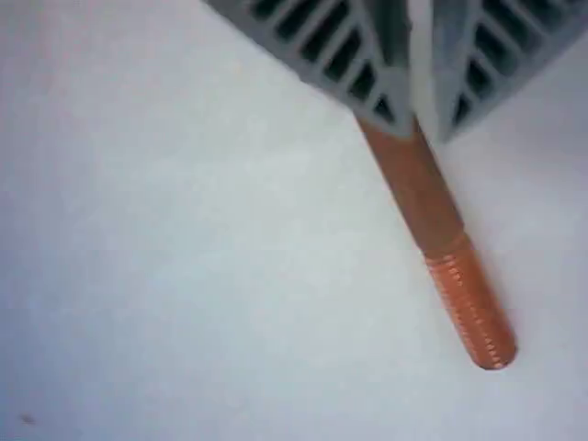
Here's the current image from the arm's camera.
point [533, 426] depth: 15.4 centimetres.
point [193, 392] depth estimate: 15.4 centimetres.
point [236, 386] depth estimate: 15.5 centimetres.
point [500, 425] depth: 15.4 centimetres.
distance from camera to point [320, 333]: 16.1 centimetres.
